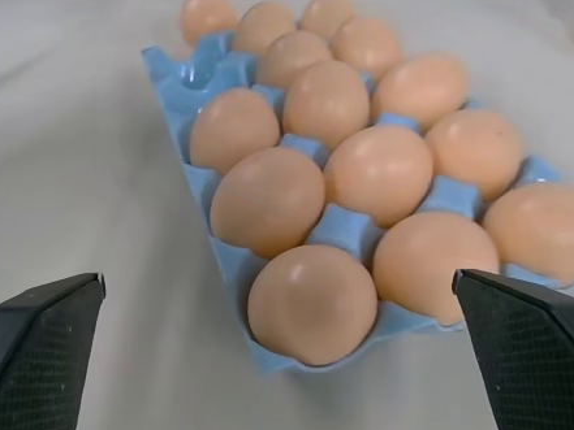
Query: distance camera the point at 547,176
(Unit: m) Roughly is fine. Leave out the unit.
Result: 0.15
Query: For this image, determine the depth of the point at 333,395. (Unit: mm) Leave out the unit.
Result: 129
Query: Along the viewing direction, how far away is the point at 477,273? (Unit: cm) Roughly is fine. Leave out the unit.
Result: 10
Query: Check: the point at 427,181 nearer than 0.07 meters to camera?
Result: No
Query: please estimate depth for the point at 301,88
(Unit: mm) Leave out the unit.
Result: 169
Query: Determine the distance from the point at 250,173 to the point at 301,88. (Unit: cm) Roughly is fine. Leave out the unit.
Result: 4
